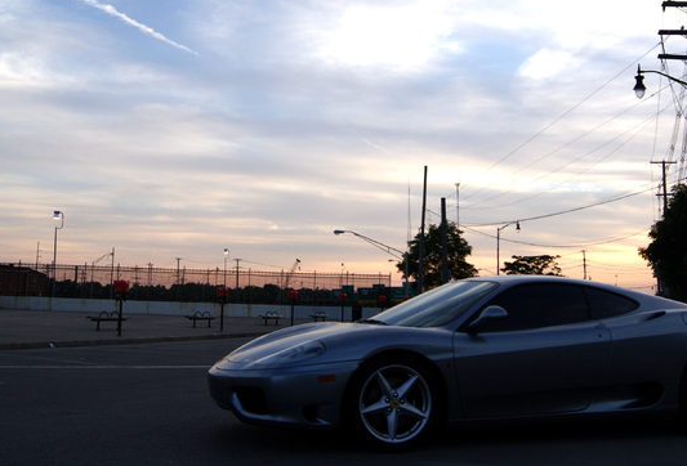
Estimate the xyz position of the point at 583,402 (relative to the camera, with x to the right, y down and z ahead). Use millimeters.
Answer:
(1831, 1295, 5895)

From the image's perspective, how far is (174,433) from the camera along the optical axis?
6212mm

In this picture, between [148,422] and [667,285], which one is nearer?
[148,422]

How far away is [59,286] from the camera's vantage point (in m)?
52.4

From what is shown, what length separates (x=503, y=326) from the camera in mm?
5888

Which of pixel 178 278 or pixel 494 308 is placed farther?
pixel 178 278

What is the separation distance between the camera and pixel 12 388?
911cm

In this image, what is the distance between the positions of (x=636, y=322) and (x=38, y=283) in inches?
2233

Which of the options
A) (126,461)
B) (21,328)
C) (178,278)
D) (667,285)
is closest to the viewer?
(126,461)

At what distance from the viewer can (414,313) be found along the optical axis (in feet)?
20.7

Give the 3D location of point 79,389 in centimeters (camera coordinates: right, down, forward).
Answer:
(-309, 183, 909)

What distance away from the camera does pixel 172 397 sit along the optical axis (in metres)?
8.51

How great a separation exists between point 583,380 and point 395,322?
151 centimetres

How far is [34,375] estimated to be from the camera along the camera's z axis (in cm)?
1069

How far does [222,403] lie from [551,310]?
2.64 meters

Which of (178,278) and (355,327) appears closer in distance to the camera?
(355,327)

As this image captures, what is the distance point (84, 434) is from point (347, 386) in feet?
7.36

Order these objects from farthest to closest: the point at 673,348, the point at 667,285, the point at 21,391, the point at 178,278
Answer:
1. the point at 667,285
2. the point at 178,278
3. the point at 21,391
4. the point at 673,348

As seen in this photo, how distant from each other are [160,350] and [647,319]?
12846 mm

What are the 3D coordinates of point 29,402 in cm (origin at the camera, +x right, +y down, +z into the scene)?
(-319, 172, 789)

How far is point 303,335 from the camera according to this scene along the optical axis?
6.04 meters

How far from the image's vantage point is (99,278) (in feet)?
164

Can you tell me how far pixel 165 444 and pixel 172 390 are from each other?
3492 mm
